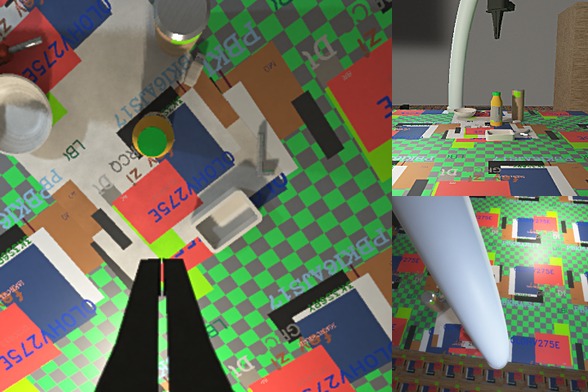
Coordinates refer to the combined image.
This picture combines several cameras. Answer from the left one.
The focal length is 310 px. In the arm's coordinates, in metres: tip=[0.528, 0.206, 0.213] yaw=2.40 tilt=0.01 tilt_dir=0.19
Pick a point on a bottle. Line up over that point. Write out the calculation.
Bottle: at (153, 136)
Where the gripper would land: (162, 154)
Offset right in the image ≈ -0.008 m
Offset up in the image ≈ 0.025 m
Image right, in the arm's axes = (cos(yaw), sin(yaw)) = (cos(2.40), sin(2.40)) = (-0.737, 0.675)
Image up, in the arm's axes = (-sin(yaw), cos(yaw)) = (-0.675, -0.737)
Move = offset right * image right + offset up * image up = -0.008 * (-0.737, 0.675) + 0.025 * (-0.675, -0.737) = (-0.011, -0.024) m
Goal = tip + move = (0.528, 0.206) + (-0.011, -0.024) = (0.517, 0.182) m
Distance to move = sqrt((-0.011)^2 + (-0.024)^2) = 0.026 m
Lined up before the move (within 0.02 m)? 0.026 >= 0.02, so no
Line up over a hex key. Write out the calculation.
Hex key: at (260, 159)
Where the gripper would land: (162, 154)
Offset right in the image ≈ 0.139 m
Offset up in the image ≈ -0.024 m
Image right, in the arm's axes = (cos(yaw), sin(yaw)) = (cos(2.40), sin(2.40)) = (-0.737, 0.675)
Image up, in the arm's axes = (-sin(yaw), cos(yaw)) = (-0.675, -0.737)
Move = offset right * image right + offset up * image up = 0.139 * (-0.737, 0.675) + (-0.024) * (-0.675, -0.737) = (-0.086, 0.112) m
Goal = tip + move = (0.528, 0.206) + (-0.086, 0.112) = (0.442, 0.318) m
Distance to move = sqrt((-0.086)^2 + 0.112^2) = 0.141 m
Lined up before the move (within 0.02 m)? 0.141 >= 0.02, so no
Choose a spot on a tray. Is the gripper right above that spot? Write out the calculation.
Tray: at (225, 220)
Where the gripper would land: (162, 154)
Offset right in the image ≈ 0.095 m
Offset up in the image ≈ -0.118 m
Image right, in the arm's axes = (cos(yaw), sin(yaw)) = (cos(2.40), sin(2.40)) = (-0.737, 0.675)
Image up, in the arm's axes = (-sin(yaw), cos(yaw)) = (-0.675, -0.737)
Move = offset right * image right + offset up * image up = 0.095 * (-0.737, 0.675) + (-0.118) * (-0.675, -0.737) = (0.010, 0.151) m
Goal = tip + move = (0.528, 0.206) + (0.010, 0.151) = (0.538, 0.357) m
Distance to move = sqrt(0.010^2 + 0.151^2) = 0.151 m
Lined up (within 0.02 m)? 0.151 >= 0.02, so no
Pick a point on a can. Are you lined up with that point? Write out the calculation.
Can: at (180, 16)
Where the gripper would land: (162, 154)
Offset right in the image ≈ 0.019 m
Offset up in the image ≈ 0.136 m
Image right, in the arm's axes = (cos(yaw), sin(yaw)) = (cos(2.40), sin(2.40)) = (-0.737, 0.675)
Image up, in the arm's axes = (-sin(yaw), cos(yaw)) = (-0.675, -0.737)
Move = offset right * image right + offset up * image up = 0.019 * (-0.737, 0.675) + 0.136 * (-0.675, -0.737) = (-0.106, -0.087) m
Goal = tip + move = (0.528, 0.206) + (-0.106, -0.087) = (0.422, 0.119) m
Distance to move = sqrt((-0.106)^2 + (-0.087)^2) = 0.137 m
Lined up (within 0.02 m)? 0.137 >= 0.02, so no
